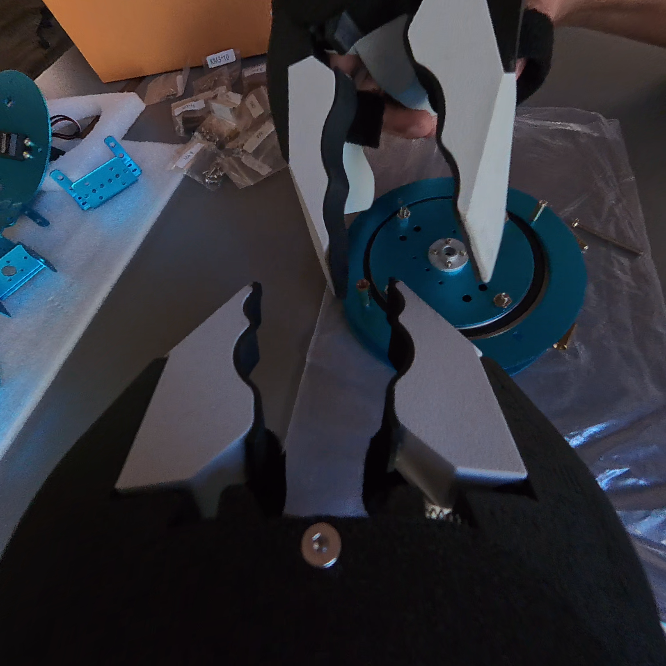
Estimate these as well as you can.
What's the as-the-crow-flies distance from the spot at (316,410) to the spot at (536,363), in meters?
0.114

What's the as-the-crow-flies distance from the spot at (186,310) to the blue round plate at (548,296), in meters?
0.205

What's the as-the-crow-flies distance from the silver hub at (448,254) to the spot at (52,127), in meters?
0.406

